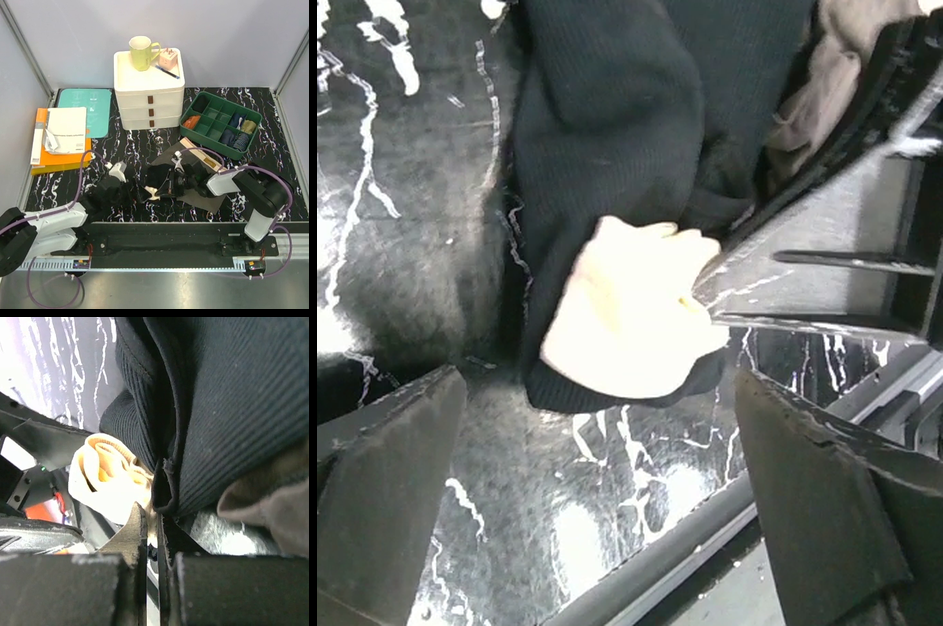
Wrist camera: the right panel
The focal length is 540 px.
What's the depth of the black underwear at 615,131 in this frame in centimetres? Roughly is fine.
15 centimetres.
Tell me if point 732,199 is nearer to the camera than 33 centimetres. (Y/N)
Y.
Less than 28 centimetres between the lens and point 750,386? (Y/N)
Y.
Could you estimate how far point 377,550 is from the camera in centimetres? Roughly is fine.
10 centimetres.
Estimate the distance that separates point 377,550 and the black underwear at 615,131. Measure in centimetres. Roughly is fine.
12 centimetres.
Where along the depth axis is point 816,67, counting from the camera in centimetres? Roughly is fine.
26 centimetres.
